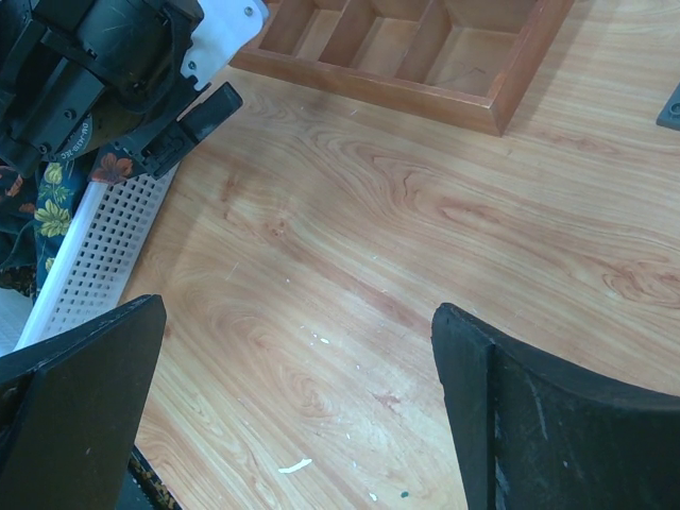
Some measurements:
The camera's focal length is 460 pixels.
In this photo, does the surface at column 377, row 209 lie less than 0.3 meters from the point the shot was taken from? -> No
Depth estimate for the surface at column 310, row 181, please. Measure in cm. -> 44.8 centimeters
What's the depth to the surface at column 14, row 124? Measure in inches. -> 9.2 inches
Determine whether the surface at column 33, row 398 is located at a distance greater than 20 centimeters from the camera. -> No
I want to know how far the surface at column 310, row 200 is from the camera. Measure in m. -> 0.442 meters
